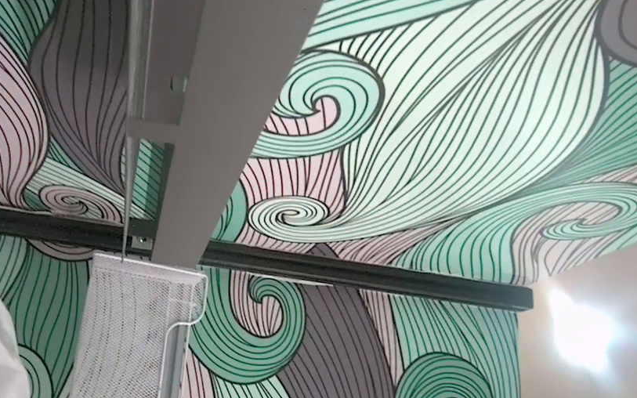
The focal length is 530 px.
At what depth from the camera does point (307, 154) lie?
0.576 meters

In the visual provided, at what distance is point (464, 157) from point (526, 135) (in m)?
0.055

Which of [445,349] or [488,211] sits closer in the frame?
[488,211]

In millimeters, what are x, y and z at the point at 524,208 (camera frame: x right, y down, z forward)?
(217, 17, 691)

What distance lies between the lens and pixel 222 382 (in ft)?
2.380

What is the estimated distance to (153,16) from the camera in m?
0.180

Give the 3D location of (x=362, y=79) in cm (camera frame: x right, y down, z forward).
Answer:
(2.8, -8.8, 47.9)

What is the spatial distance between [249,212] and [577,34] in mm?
373

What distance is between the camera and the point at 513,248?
0.806m

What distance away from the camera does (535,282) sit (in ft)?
3.035

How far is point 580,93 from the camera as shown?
1.673 ft

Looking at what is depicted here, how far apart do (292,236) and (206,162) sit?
0.511 metres

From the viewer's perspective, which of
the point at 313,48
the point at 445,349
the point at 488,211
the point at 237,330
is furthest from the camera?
the point at 445,349

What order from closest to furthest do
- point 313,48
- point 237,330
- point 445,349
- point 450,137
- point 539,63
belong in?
1. point 313,48
2. point 539,63
3. point 450,137
4. point 237,330
5. point 445,349

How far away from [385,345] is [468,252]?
17.0 centimetres

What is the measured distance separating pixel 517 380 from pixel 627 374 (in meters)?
0.162

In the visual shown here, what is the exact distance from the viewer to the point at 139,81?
0.205 meters

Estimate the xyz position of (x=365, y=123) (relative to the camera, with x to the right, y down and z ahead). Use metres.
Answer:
(0.035, -0.061, 0.533)

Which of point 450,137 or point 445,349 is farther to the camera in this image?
point 445,349

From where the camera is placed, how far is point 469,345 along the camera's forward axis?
89.2 centimetres

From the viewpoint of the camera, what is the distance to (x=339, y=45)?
17.45 inches

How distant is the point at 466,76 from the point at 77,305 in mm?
532

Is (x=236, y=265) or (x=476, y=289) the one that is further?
(x=476, y=289)
